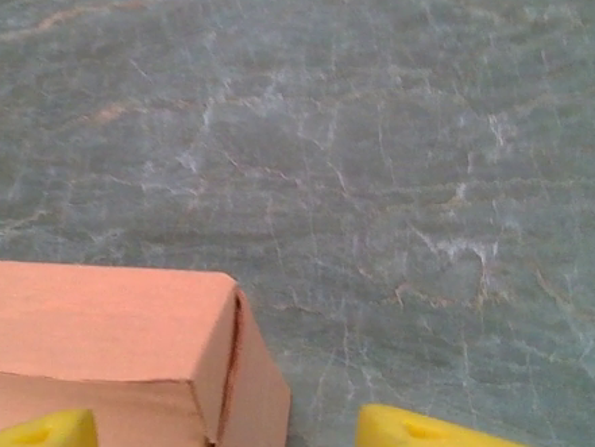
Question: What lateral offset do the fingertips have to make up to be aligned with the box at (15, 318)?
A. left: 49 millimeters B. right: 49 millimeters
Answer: A. left: 49 millimeters

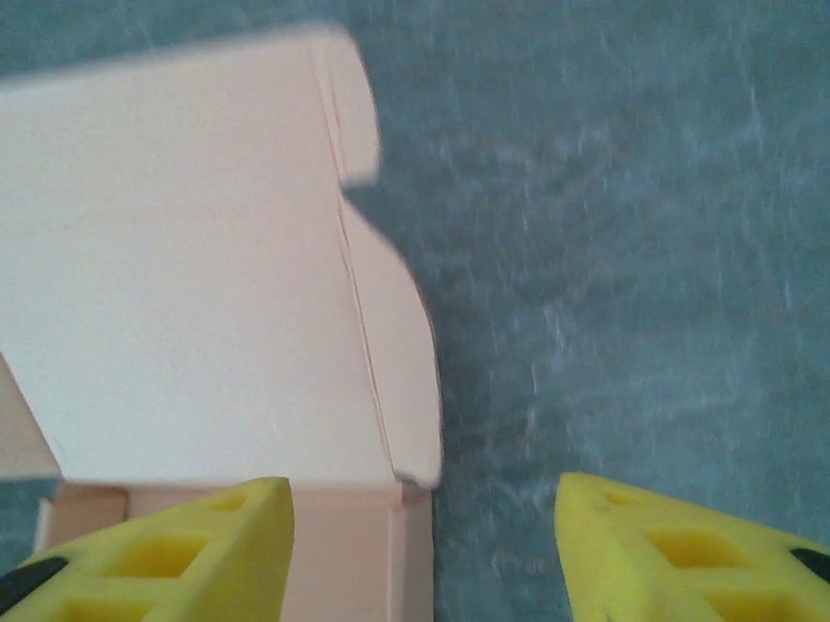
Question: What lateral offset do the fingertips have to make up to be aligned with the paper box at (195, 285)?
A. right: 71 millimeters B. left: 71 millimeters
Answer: B. left: 71 millimeters

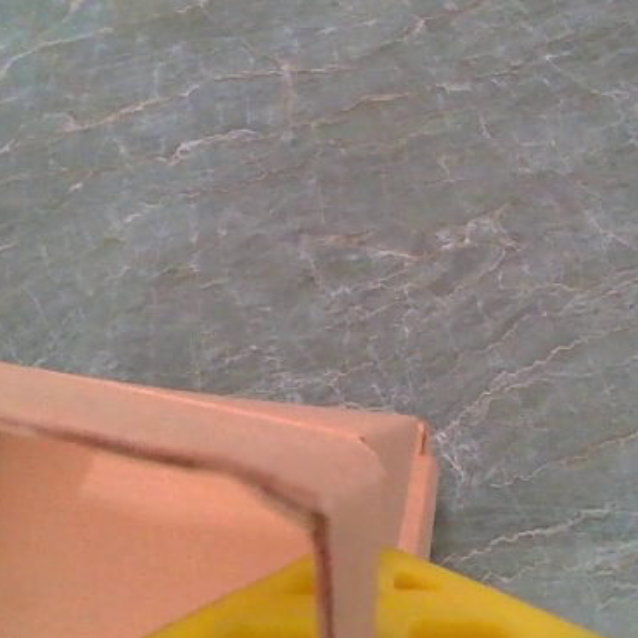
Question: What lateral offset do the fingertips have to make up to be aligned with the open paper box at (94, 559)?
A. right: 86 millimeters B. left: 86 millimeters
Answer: B. left: 86 millimeters

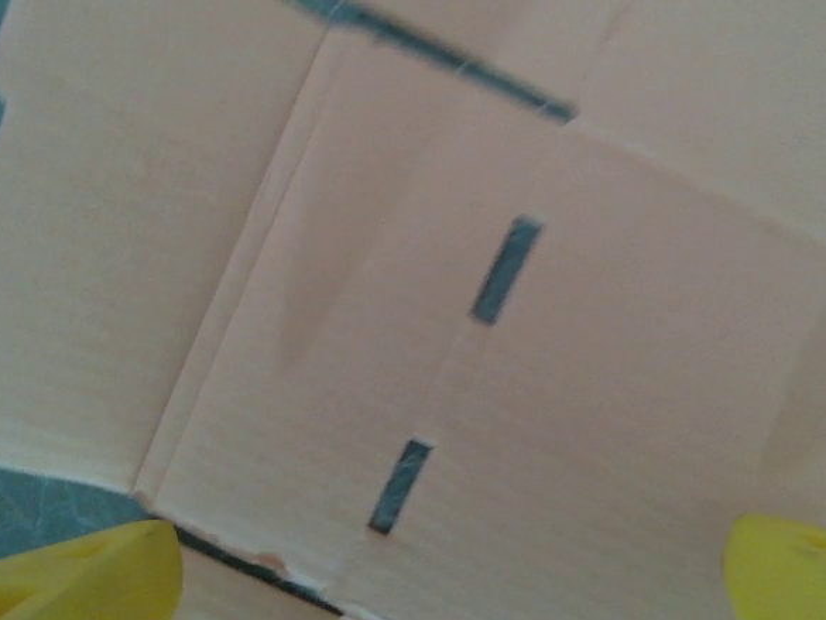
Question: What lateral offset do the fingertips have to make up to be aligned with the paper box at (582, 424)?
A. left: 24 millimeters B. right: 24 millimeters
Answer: B. right: 24 millimeters

